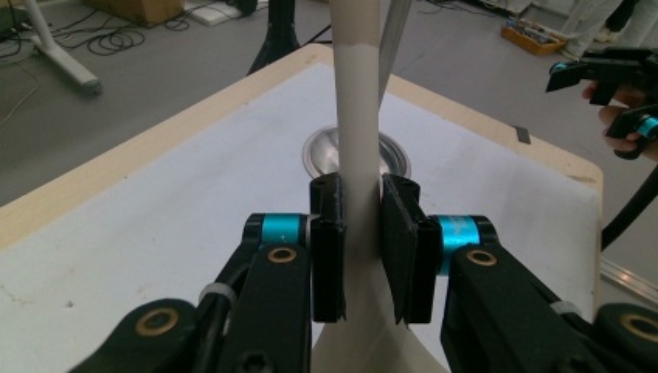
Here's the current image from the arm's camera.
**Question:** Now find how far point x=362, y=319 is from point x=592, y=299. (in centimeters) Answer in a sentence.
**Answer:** In the real scene, point x=592, y=299 and point x=362, y=319 are separated by 39.5 centimeters, point to point.

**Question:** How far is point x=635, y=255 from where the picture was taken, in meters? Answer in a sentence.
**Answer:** In this image, the depth of point x=635, y=255 is roughly 1.321 meters.

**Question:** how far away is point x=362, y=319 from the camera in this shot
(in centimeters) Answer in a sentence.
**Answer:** The range from the camera to point x=362, y=319 is 10.1 centimeters.

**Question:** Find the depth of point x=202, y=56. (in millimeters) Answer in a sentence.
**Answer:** Relative to the camera, point x=202, y=56 sits at a depth of 1803 millimeters.

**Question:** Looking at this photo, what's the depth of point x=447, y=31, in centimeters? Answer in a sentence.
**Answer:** The camera sees point x=447, y=31 at a depth of 255.8 centimeters.

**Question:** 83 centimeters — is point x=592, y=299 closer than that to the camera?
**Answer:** yes

